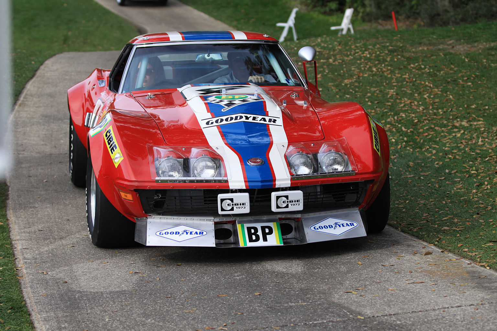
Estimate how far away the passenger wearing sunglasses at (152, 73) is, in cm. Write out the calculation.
Opposite edges: (145, 55), (145, 86)
Physical span: about 27.6 cm
Apparent span = 86 - 55 = 31 px
Focal length: about 1080 px
Depth = focal length * physical span / apparent span = 1080 * 27.6 / 31 = 961.5 cm
